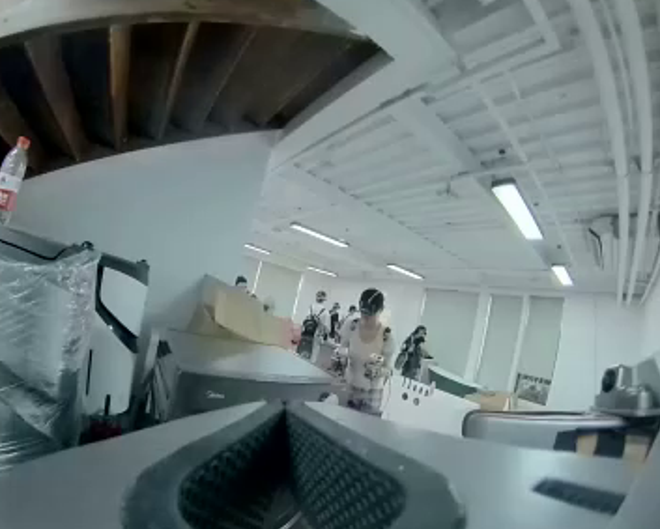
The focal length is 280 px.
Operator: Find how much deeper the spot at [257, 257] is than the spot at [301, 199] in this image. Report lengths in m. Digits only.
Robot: 1.63
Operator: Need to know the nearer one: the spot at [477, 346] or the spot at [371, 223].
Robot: spot at [371, 223]
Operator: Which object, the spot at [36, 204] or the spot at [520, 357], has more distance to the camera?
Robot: spot at [520, 357]
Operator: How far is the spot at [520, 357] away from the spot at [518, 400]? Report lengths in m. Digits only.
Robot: 0.85
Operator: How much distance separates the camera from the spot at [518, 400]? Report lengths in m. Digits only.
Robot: 4.76
